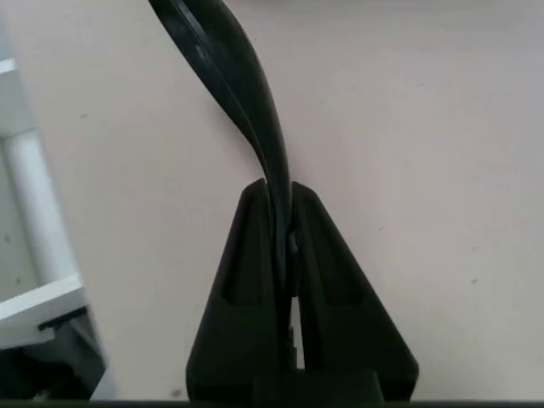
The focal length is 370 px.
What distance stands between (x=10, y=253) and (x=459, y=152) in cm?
52.0

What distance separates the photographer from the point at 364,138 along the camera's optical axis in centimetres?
18.2

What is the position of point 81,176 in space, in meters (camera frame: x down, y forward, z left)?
(-0.012, 0.156, 0.084)

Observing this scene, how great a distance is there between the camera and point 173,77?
0.178m

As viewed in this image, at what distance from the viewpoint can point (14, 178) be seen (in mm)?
542

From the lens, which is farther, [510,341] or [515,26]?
[515,26]

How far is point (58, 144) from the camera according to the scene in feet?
0.522

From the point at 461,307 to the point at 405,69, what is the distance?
4.85 inches

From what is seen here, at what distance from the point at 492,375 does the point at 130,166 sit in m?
0.178

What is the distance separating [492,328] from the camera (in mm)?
162

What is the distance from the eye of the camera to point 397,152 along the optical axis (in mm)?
183

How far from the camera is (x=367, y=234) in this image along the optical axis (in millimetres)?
167

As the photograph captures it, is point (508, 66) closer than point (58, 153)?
No

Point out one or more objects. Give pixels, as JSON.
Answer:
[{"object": "spoon", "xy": [232, 84]}]

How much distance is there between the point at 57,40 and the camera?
17.6cm

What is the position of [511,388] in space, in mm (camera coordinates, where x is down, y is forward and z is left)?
(76, 156, -99)

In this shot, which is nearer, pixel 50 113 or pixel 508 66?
pixel 50 113

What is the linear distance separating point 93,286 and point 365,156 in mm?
134
